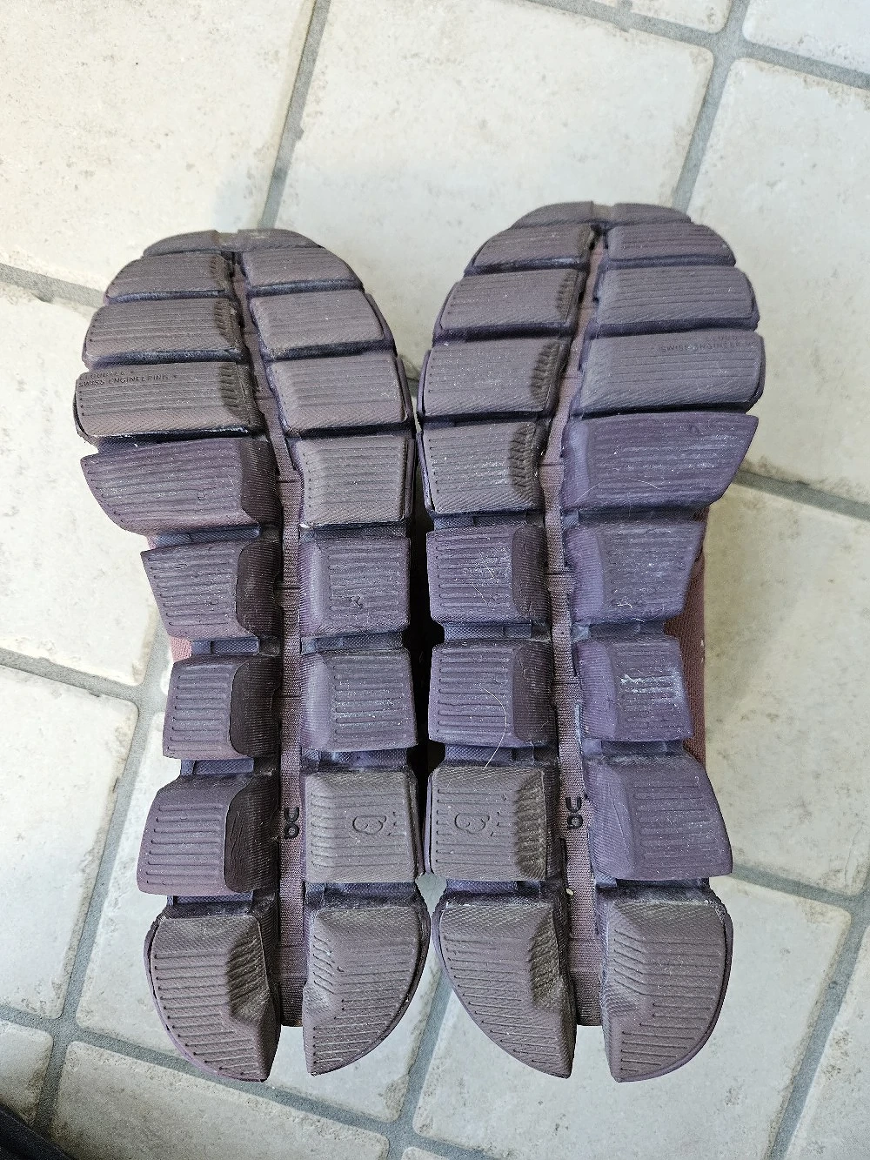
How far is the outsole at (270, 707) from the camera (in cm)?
25.9
